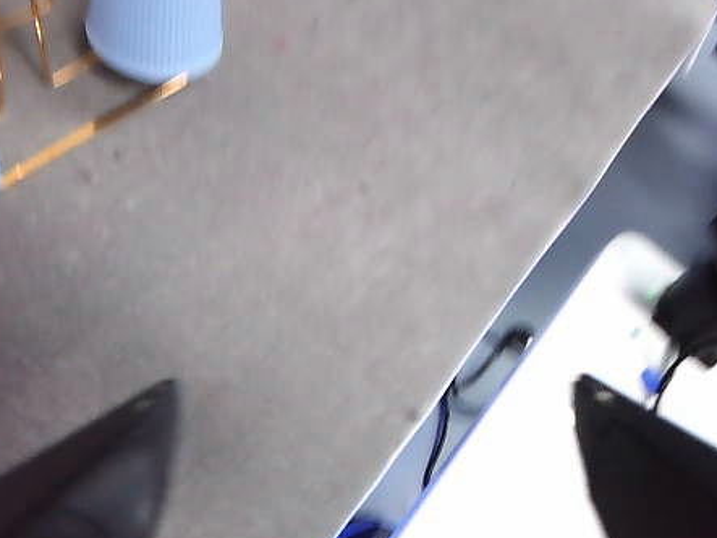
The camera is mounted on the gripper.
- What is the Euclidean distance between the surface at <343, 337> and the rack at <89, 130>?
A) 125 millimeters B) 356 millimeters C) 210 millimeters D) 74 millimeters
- C
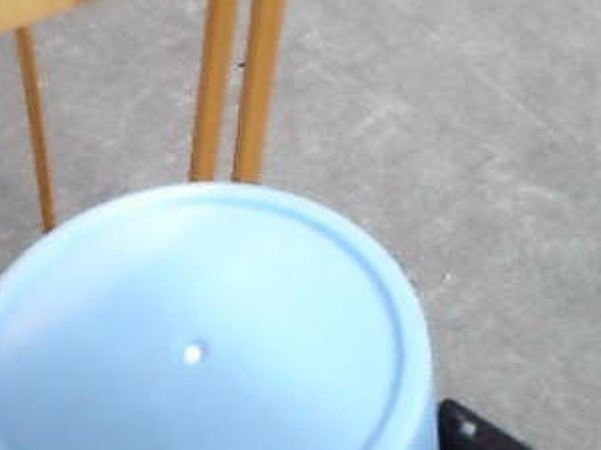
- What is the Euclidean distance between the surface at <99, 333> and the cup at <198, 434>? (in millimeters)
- 18 millimeters
